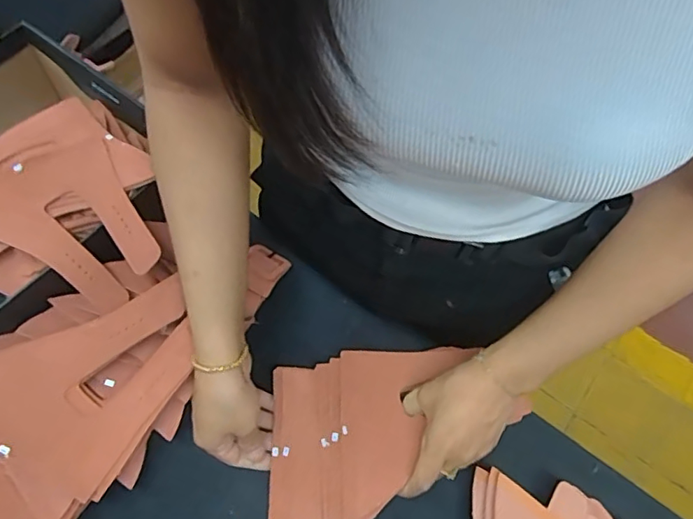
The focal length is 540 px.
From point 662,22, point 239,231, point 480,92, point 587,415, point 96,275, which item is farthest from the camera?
point 587,415

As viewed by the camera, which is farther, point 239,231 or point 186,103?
point 239,231

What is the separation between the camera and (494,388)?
448 millimetres

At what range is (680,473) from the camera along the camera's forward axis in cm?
126.5

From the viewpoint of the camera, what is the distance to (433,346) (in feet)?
1.838

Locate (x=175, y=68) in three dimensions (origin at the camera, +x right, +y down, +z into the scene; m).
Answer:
(-0.115, -0.127, 0.373)

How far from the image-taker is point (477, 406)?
1.468 ft

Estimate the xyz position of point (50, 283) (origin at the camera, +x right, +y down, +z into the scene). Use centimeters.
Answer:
(-25.5, 2.2, 46.1)

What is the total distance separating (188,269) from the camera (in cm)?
41.0

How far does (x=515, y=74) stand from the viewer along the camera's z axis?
0.226 m

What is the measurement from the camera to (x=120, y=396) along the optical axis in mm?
443

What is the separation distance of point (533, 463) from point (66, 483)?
0.428m

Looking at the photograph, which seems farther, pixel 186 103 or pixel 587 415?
pixel 587 415

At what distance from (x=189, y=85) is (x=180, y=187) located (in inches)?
2.79

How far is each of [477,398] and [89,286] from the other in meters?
0.346

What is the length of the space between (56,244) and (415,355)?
347 mm

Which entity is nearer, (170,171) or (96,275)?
(170,171)

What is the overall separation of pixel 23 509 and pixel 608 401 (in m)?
1.294

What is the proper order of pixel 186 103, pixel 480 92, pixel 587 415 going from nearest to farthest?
1. pixel 480 92
2. pixel 186 103
3. pixel 587 415

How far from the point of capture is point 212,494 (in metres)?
0.485

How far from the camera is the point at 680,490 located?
1238mm

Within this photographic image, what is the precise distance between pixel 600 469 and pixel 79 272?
51.8 cm

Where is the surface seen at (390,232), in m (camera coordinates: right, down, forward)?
(0.034, -0.020, 0.422)
